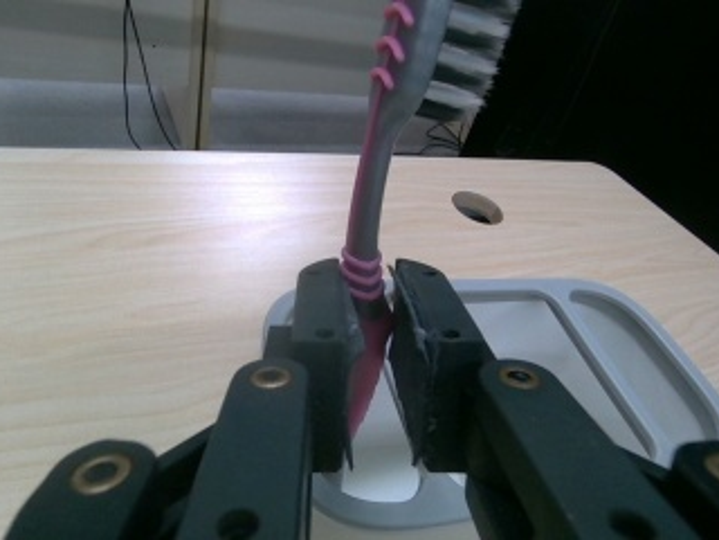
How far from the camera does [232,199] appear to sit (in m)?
0.365

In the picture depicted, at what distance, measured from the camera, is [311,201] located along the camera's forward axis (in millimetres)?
391

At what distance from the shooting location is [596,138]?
1.316 meters

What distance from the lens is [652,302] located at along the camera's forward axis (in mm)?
419

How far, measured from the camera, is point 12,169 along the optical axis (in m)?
0.321

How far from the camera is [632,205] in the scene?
0.551m

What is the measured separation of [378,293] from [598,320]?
130mm

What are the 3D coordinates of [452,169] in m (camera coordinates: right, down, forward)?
(0.092, -0.100, 0.497)

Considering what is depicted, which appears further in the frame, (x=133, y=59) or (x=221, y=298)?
(x=133, y=59)

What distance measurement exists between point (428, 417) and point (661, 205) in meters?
1.313

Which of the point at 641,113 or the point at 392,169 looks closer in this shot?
the point at 392,169

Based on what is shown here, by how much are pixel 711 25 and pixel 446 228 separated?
3.425 ft

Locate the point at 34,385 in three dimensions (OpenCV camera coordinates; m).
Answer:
(-0.154, 0.055, 0.218)

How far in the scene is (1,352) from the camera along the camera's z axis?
22.5cm

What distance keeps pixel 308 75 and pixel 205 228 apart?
4.306ft

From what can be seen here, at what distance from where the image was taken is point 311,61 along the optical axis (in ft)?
4.853

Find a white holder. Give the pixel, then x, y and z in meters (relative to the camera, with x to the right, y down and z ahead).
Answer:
(634, 338), at (0.104, 0.026, 0.194)

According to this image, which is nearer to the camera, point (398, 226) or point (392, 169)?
point (398, 226)
